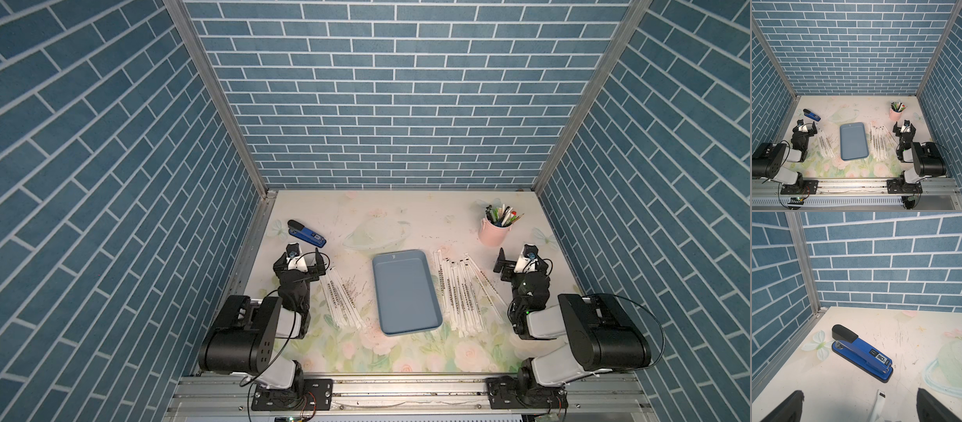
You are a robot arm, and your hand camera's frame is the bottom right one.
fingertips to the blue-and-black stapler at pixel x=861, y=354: 0.14 m
